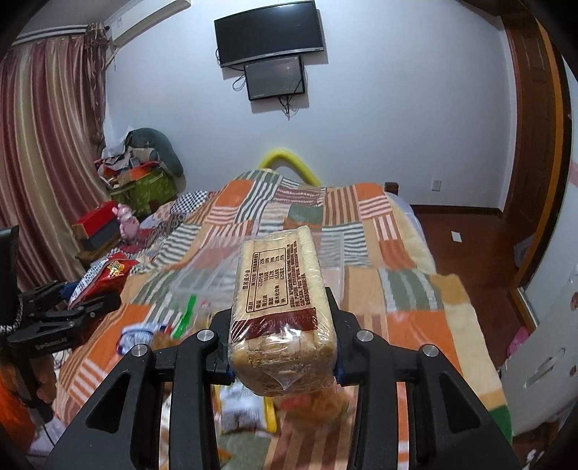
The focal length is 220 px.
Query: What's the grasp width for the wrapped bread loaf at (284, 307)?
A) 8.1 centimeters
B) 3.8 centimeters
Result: B
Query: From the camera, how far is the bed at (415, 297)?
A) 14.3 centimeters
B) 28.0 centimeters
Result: B
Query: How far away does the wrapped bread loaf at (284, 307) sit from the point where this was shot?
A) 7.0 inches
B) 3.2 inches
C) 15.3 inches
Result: B
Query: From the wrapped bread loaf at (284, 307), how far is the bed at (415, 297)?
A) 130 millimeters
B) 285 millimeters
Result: B
